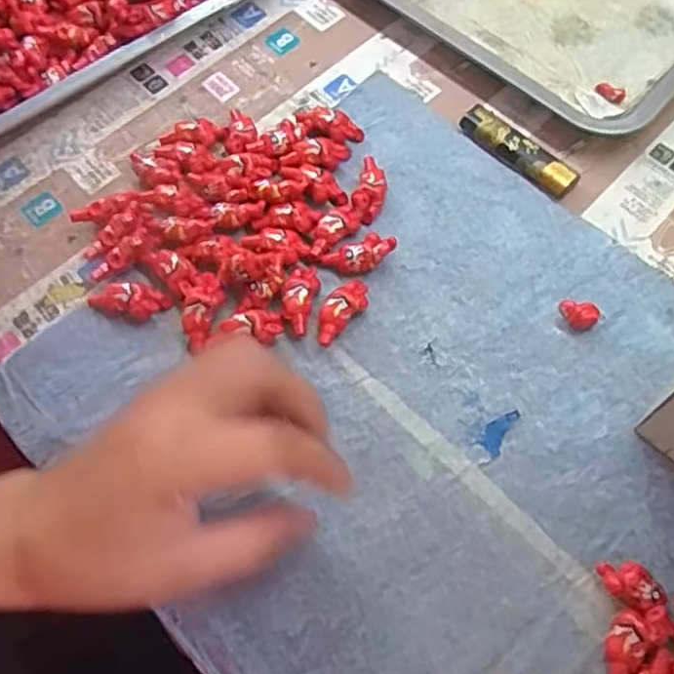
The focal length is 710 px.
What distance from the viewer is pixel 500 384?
372 millimetres

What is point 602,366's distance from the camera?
37.2 centimetres

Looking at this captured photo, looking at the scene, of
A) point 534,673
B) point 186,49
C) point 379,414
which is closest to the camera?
point 534,673

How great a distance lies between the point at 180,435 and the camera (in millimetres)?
279

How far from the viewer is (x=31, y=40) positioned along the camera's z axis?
44.8 cm

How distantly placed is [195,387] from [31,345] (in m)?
0.148

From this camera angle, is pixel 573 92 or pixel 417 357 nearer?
pixel 417 357

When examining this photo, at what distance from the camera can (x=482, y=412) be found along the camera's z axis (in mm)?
368

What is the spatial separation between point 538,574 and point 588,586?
0.023 meters

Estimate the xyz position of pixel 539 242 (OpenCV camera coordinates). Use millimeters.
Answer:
(118, -55, 401)

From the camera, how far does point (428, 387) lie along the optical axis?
1.226 ft

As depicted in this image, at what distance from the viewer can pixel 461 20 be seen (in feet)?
1.543

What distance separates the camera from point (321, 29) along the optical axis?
1.572 ft

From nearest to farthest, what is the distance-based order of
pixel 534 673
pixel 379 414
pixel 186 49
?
pixel 534 673 < pixel 379 414 < pixel 186 49

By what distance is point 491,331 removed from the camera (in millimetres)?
382

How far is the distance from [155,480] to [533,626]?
0.182 metres

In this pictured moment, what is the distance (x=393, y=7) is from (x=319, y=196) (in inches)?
6.19

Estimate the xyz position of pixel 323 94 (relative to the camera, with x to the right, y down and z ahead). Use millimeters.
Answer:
(-9, -161, 457)

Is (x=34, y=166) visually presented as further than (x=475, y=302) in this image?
Yes

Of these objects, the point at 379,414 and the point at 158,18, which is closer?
the point at 379,414

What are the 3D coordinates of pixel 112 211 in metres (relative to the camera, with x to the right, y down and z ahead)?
(-0.128, -0.073, 0.412)

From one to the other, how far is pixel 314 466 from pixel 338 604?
81mm

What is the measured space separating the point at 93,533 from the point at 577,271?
0.275 meters
